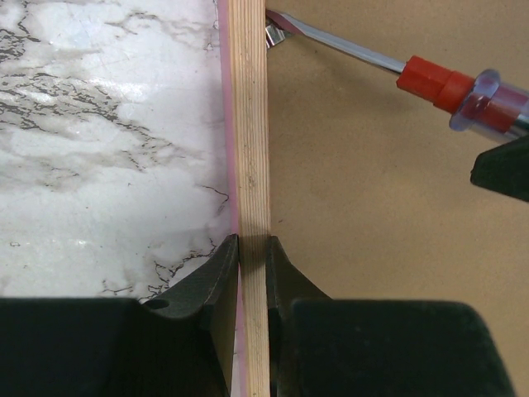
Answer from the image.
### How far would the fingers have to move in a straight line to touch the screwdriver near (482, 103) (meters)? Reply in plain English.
From the end effector fingertips to the screwdriver near (482, 103) it is 0.101 m.

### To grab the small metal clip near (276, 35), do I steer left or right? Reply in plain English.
Aligning the TCP with the small metal clip near (276, 35) requires a shift to the right.

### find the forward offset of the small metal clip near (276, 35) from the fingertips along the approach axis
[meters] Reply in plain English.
In the gripper's forward direction, the gap from the tips to the small metal clip near (276, 35) measures 0.060 m.

